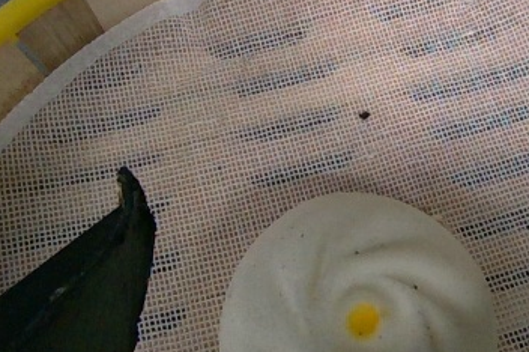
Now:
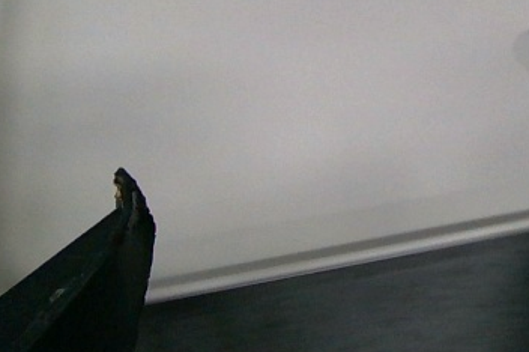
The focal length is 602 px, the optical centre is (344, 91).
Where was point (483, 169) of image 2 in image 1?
out of view
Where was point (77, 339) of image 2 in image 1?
on the gripper
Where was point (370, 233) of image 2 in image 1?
out of view
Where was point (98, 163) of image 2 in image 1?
out of view
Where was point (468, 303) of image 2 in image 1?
out of view
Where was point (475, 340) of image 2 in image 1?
out of view
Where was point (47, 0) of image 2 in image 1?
out of view
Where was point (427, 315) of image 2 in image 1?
out of view
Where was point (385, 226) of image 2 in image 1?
out of view
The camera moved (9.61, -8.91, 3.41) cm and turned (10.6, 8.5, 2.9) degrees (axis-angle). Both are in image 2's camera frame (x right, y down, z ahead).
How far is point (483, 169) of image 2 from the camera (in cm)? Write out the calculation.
In image 1: out of view, so can't triangulate
Depth ≈ 26.7 cm
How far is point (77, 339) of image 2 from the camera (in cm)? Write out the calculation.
In image 1: it moves with the camera, so can't triangulate
Depth ≈ 7.5 cm
